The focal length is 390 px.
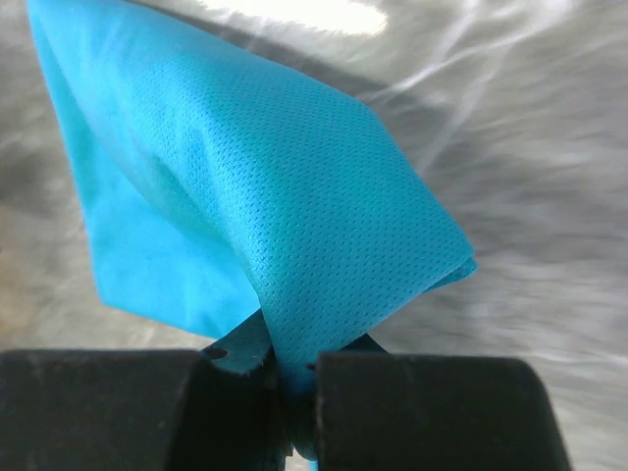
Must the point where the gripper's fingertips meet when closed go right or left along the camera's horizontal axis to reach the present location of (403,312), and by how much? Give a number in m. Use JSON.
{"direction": "right", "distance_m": 0.050}

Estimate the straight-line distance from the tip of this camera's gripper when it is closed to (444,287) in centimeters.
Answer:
8.5

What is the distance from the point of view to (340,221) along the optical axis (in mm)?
98

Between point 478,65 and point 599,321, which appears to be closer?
point 478,65

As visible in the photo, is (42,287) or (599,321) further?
(42,287)

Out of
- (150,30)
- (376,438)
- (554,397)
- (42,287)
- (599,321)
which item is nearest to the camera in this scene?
(376,438)

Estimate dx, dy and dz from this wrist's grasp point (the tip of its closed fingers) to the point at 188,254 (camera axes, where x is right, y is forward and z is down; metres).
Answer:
(-0.070, 0.069, -0.007)

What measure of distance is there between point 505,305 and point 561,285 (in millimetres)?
27

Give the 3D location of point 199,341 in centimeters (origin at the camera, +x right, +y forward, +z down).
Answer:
(-8.6, 27.1, 7.6)

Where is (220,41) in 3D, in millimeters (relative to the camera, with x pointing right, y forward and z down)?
(-41, 154, -77)

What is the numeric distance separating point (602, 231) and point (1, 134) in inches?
13.74

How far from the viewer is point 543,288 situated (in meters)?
0.184

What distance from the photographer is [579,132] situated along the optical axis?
154mm

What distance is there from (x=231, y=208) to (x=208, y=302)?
0.446ft

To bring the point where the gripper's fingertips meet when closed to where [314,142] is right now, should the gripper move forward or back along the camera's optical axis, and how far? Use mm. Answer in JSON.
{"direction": "back", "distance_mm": 38}

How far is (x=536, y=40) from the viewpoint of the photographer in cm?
14.7

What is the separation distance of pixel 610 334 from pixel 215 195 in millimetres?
193

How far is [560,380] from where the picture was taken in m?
0.200

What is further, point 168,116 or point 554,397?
point 554,397

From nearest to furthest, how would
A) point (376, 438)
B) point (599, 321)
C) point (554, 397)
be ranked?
point (376, 438) < point (599, 321) < point (554, 397)

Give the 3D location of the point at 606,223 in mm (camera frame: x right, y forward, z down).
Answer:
(123, 164, -4)

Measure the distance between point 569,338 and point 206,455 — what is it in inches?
8.06

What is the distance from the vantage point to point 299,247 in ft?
0.310

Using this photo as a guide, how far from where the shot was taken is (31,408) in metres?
0.031

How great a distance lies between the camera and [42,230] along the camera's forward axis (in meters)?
0.275

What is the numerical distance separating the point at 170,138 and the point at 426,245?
0.297 feet

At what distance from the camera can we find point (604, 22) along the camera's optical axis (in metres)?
0.139
